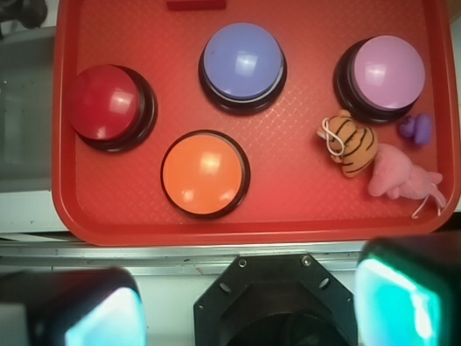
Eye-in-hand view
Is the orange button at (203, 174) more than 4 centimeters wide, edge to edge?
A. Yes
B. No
A
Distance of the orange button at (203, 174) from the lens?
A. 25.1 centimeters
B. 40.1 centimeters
A
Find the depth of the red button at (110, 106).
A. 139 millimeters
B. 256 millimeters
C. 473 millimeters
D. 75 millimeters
B
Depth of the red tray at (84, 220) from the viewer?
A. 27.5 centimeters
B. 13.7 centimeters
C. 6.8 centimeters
A
